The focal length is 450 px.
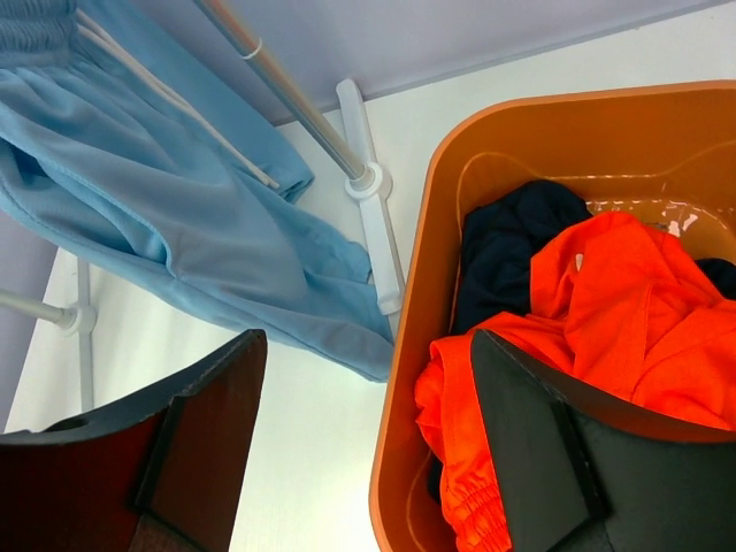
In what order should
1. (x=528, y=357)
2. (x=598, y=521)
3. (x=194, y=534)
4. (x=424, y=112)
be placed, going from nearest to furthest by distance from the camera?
(x=598, y=521) → (x=194, y=534) → (x=528, y=357) → (x=424, y=112)

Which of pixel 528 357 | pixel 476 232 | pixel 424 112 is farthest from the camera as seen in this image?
pixel 424 112

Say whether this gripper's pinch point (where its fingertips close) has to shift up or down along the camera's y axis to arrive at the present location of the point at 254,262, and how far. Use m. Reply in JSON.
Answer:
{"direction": "up", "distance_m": 0.035}

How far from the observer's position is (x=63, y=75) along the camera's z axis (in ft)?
0.990

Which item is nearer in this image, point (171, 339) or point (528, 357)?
point (528, 357)

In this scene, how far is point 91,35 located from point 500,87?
46.2 centimetres

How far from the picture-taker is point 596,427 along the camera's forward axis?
71 mm

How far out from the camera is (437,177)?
38.6cm

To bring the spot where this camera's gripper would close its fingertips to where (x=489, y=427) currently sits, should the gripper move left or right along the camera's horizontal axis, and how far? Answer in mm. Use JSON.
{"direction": "right", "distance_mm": 35}

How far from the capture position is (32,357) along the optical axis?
751mm

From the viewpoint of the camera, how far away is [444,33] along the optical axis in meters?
0.587

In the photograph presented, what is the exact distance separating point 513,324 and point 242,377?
27.6cm

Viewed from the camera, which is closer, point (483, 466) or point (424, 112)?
point (483, 466)

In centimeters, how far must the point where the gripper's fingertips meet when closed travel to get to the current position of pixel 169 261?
19.3

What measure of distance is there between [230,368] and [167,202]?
23.8 centimetres

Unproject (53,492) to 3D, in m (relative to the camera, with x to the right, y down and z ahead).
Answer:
(-0.038, 0.025, 0.053)

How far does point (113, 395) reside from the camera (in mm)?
657

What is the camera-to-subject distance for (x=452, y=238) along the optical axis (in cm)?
43.3

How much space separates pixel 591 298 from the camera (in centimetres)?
34.0

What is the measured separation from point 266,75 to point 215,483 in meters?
0.390

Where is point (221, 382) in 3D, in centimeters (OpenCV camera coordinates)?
(-3.6, 2.4, 10.7)

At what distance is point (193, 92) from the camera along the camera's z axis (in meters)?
0.501

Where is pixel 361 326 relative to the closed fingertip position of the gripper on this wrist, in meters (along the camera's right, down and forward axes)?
(-0.010, 0.031, 0.352)

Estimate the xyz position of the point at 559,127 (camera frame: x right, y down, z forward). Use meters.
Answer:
(0.160, -0.132, 0.384)

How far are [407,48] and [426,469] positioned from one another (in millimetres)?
532

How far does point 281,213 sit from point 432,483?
316mm

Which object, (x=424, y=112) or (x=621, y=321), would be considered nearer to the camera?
(x=621, y=321)
